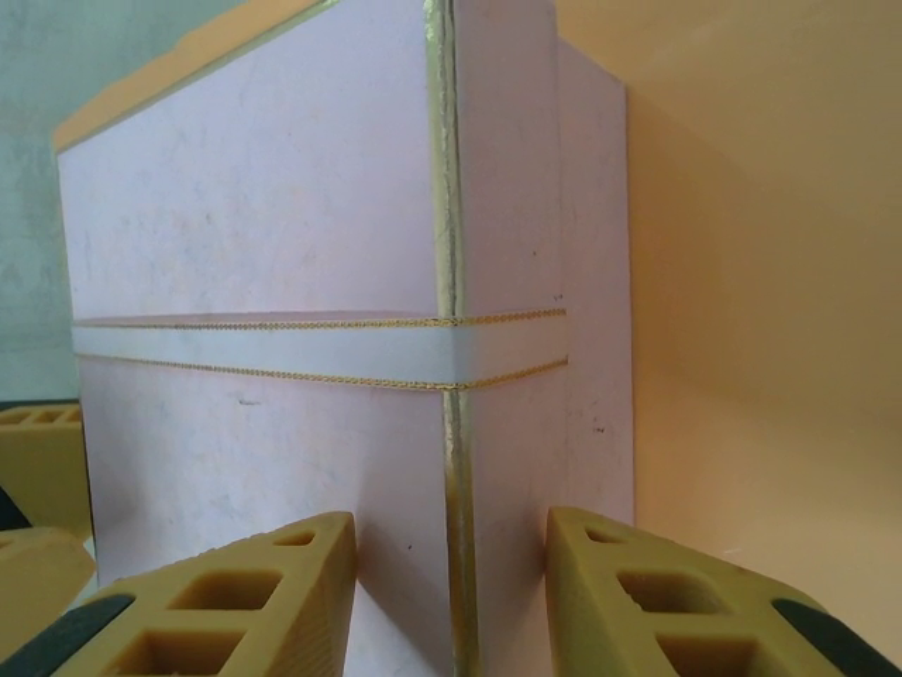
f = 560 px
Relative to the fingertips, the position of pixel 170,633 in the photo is lower.
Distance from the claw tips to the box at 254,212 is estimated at 7 centimetres.
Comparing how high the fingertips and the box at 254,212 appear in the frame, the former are lower.
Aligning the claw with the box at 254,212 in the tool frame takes 4 centimetres left and 5 centimetres up.
